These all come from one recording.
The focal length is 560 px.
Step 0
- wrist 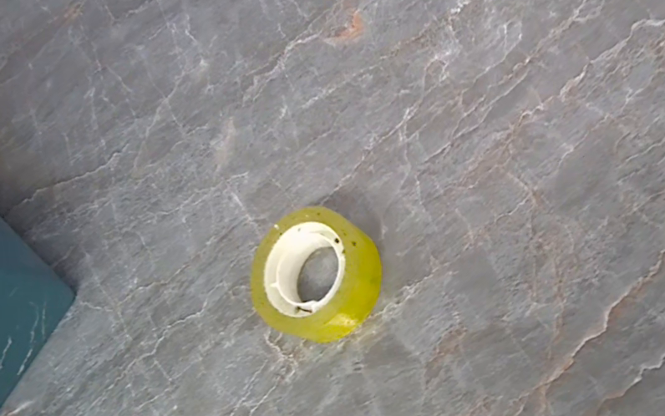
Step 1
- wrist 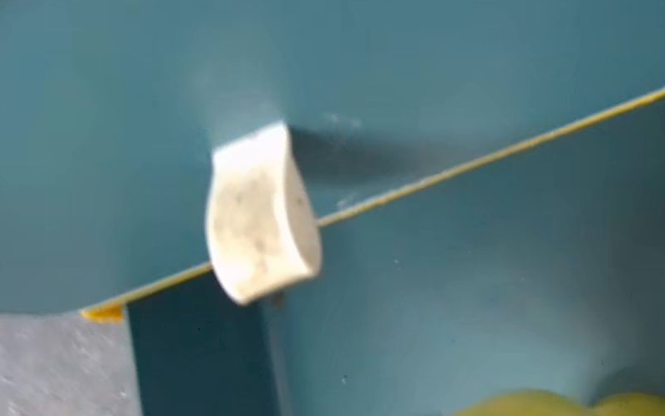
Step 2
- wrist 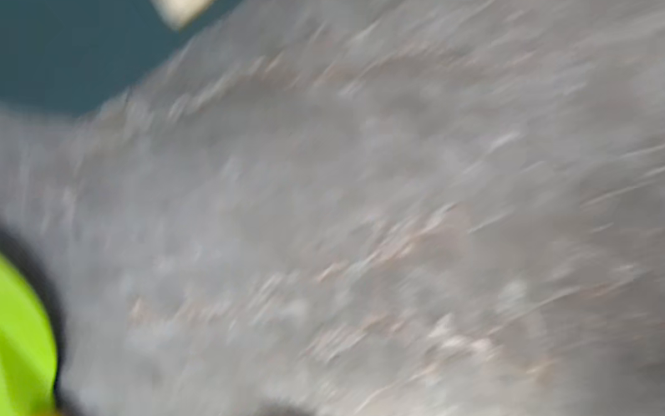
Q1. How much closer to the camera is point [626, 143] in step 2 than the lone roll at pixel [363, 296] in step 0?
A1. 7.9 cm.

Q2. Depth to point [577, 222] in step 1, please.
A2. About 17.0 cm.

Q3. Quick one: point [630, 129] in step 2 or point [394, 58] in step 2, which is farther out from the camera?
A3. Point [394, 58] in step 2.

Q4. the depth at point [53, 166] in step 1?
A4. About 9.9 cm.

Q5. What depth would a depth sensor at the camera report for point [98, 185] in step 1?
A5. About 10.5 cm.

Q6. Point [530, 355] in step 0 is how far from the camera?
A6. About 18.9 cm.

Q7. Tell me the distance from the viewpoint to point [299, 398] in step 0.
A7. About 23.2 cm.

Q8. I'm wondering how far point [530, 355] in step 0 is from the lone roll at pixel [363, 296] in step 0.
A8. About 6.9 cm.

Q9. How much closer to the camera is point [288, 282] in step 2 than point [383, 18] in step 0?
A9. 7.3 cm.

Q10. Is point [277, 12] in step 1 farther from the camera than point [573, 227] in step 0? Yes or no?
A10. No.

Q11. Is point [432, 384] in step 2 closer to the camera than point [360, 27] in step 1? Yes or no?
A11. No.

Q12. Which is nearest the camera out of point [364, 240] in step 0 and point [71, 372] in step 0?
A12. Point [364, 240] in step 0.

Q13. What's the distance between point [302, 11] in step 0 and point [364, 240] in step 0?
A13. About 12.4 cm.

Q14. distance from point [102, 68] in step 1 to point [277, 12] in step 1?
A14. About 2.2 cm.

